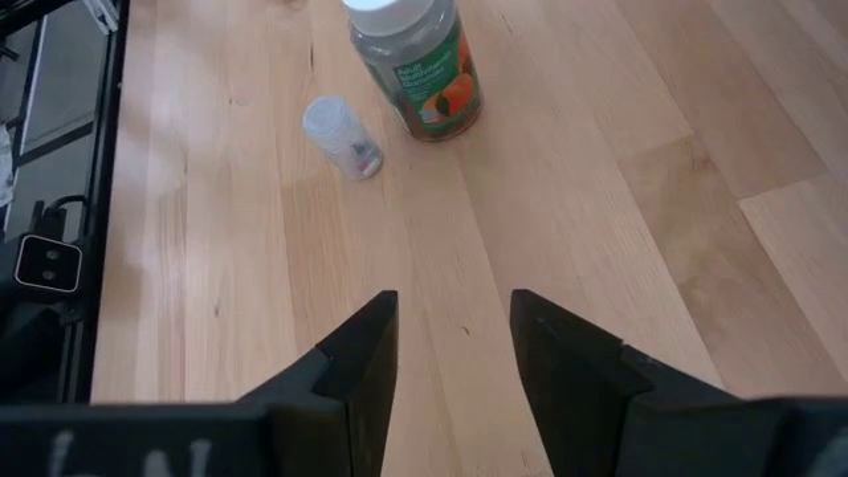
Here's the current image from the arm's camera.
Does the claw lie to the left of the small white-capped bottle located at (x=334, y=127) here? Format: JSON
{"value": false}
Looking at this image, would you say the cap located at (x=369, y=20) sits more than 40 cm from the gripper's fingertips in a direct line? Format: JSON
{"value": false}
